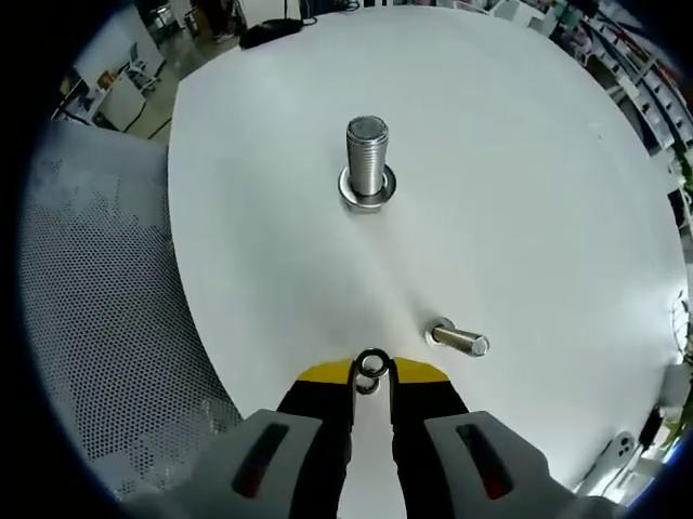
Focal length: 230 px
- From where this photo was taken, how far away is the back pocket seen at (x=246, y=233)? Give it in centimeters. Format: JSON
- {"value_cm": null}
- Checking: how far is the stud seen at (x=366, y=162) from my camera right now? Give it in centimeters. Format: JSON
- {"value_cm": 10.5}
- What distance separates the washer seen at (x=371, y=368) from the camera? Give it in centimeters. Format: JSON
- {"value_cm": 12.5}
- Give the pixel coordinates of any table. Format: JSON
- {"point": [520, 195]}
